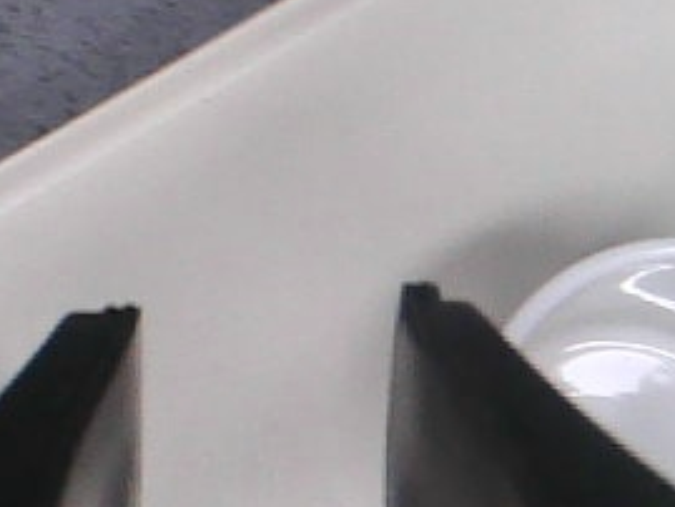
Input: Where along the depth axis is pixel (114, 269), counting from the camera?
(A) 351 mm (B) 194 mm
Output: A
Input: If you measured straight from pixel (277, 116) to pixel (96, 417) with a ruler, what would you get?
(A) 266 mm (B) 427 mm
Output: A
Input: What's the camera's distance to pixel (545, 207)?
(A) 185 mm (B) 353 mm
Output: B
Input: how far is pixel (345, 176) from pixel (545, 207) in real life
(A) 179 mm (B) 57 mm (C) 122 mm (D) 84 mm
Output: B
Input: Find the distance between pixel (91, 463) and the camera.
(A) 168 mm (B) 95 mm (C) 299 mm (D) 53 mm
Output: B
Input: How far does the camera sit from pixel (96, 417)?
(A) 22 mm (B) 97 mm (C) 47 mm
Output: B
